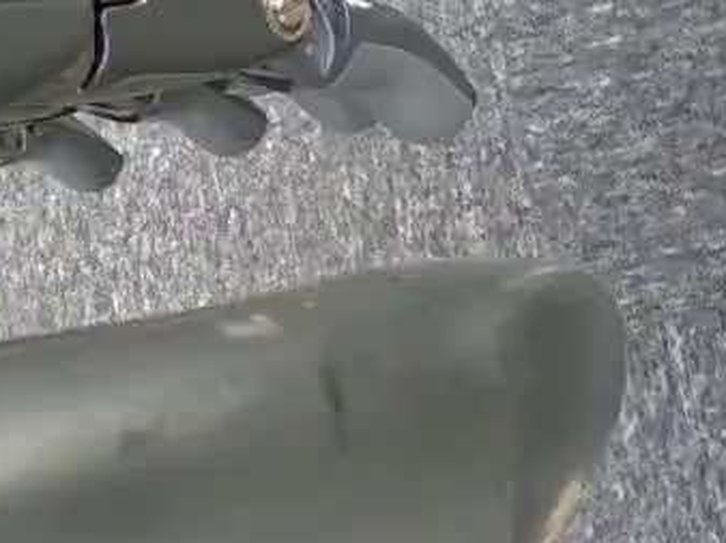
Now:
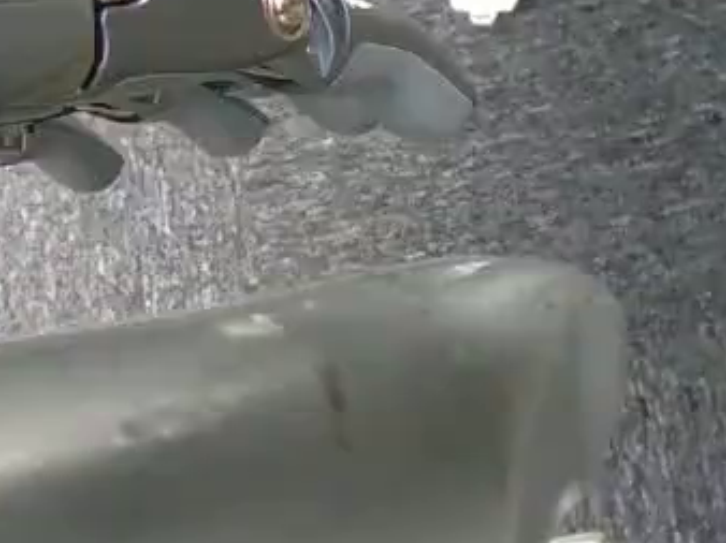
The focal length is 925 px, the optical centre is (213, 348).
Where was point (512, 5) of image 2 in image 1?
out of view
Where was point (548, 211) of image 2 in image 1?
out of view
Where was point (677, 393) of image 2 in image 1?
out of view
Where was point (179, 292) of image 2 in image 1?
[437, 217]
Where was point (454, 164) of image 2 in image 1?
out of view
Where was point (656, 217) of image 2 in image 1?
out of view
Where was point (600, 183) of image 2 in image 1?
out of view
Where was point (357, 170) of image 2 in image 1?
[652, 71]
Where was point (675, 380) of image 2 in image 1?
out of view
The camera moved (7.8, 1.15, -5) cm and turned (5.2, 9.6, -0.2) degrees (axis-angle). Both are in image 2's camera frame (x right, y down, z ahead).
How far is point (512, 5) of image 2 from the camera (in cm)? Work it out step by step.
Same point in image 1: out of view, so can't triangulate
Depth ≈ 72.7 cm
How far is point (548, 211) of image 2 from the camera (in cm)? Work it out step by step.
Same point in image 1: out of view, so can't triangulate
Depth ≈ 69.5 cm
